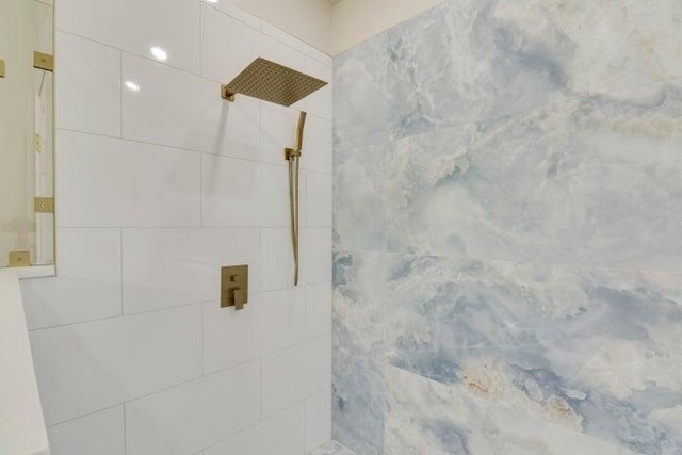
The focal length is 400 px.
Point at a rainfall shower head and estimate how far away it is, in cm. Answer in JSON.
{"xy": [272, 83], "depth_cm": 132.2}
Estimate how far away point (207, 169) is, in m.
1.365
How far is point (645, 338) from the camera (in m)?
1.067
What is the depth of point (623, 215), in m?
1.094
